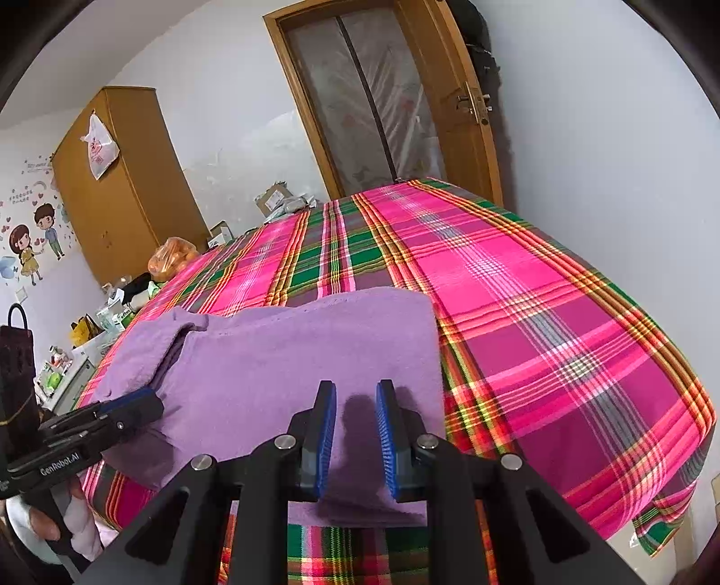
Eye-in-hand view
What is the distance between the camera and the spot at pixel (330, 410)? Approximately 10.2 cm.
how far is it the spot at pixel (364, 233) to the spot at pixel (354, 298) Approximately 22.7 cm.
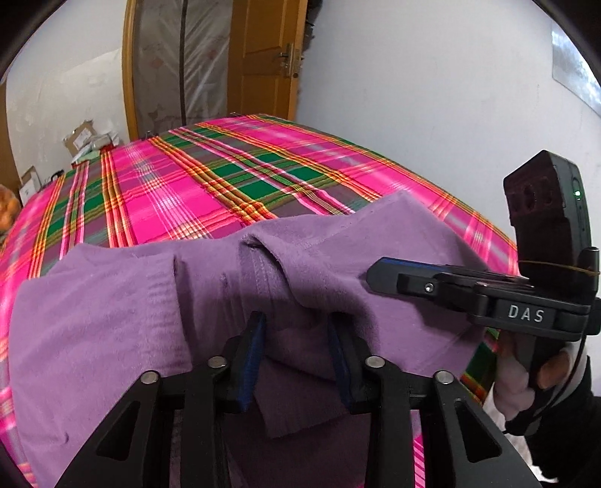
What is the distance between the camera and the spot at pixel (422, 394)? Approximately 6.2 cm.
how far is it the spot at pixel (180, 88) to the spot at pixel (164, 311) Approximately 198.5 cm.
